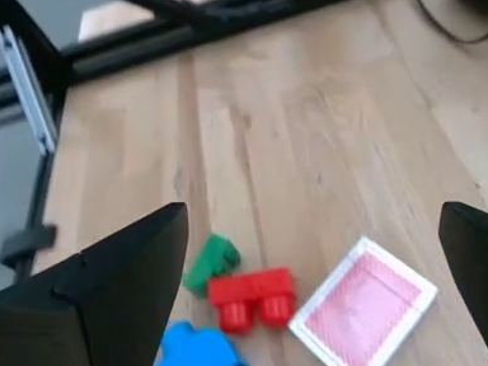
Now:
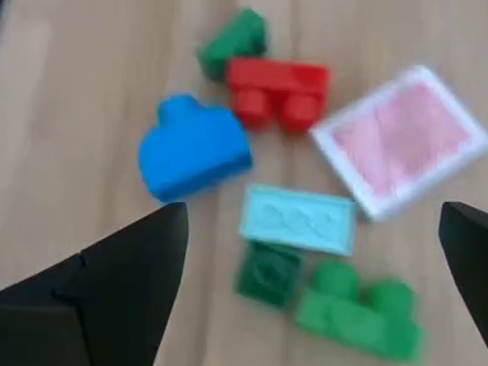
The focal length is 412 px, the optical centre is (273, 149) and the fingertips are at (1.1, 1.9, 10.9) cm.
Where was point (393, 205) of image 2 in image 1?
out of view
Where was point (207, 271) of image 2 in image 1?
out of view
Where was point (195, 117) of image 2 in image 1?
[191, 342]
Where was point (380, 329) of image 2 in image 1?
out of view
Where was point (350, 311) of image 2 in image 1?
out of view
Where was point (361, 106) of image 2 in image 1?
[326, 288]
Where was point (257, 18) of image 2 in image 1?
[223, 241]
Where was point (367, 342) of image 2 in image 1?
out of view
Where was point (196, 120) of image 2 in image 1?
[192, 344]
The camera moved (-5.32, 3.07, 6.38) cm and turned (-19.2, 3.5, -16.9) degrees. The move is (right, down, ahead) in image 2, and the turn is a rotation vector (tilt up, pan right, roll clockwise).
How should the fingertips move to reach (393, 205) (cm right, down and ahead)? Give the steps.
In image 1: out of view, so can't triangulate
Depth by eye ~ 23.9 cm
Right of the camera = (x - centre x) * depth / focal length = (393 - 273) * 23.9 / 412 = 7.0 cm
Down from the camera = (y - centre y) * depth / focal length = (205 - 149) * 23.9 / 412 = 3.2 cm
Offset = (right, down, depth) - fingertips = (7.0, 3.2, 23.9) - (1.1, 1.9, 10.9) = (5.9, 1.3, 13.0) cm
Is that point where the fingertips would close? no
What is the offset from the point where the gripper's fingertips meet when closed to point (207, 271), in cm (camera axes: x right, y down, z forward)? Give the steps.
In image 1: out of view, so can't triangulate
Depth by eye ~ 24.7 cm
Right of the camera = (x - centre x) * depth / focal length = (207 - 273) * 24.7 / 412 = -4.0 cm
Down from the camera = (y - centre y) * depth / focal length = (271 - 149) * 24.7 / 412 = 7.3 cm
Offset = (right, down, depth) - fingertips = (-4.0, 7.3, 24.7) - (1.1, 1.9, 10.9) = (-5.1, 5.4, 13.8) cm
Is that point where the fingertips would close? no
